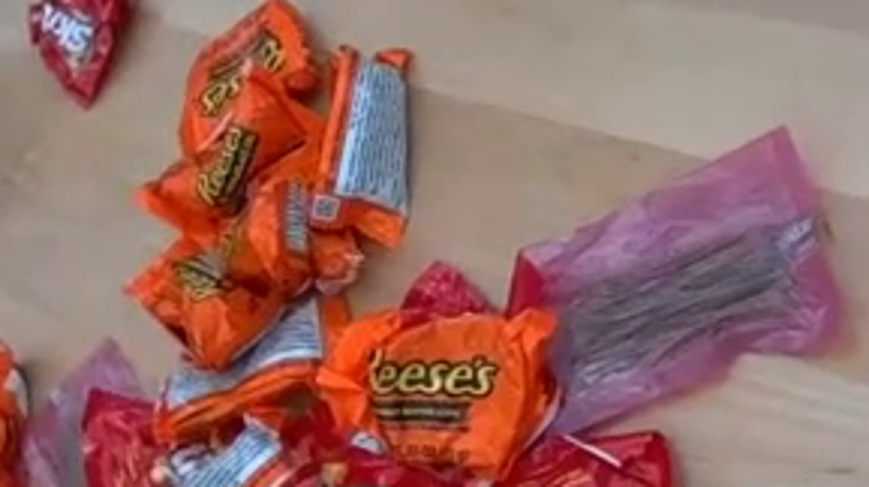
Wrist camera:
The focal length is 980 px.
If the arm must approach the pinkish-mauve wrapper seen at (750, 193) from the side without crossing over the orange packet seen at (434, 386) in the image, should it come from the left or right?
A) left
B) right

B

To guard the orange packet seen at (434, 386) against a sideways collision with the pinkish-mauve wrapper, on which side of the orange packet seen at (434, 386) should a bumper go, right or left?
A) left
B) right

B

